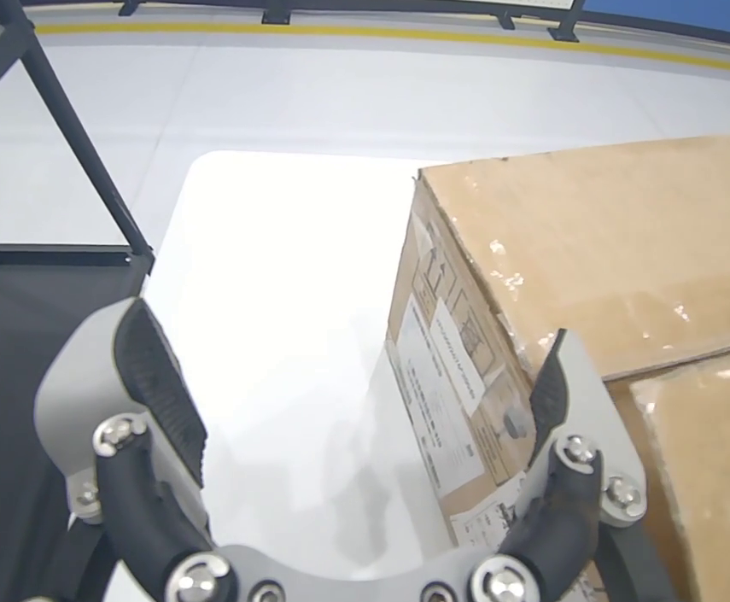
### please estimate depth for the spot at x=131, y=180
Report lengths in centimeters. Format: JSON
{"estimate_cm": 131.0}

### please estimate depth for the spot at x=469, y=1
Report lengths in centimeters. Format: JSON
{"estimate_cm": 200.5}

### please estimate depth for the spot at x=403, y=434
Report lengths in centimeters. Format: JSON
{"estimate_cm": 28.5}

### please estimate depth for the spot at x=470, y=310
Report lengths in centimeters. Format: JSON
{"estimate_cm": 16.5}

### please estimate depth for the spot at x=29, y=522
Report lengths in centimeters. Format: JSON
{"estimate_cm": 43.0}

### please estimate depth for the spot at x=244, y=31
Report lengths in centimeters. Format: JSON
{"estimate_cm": 191.7}

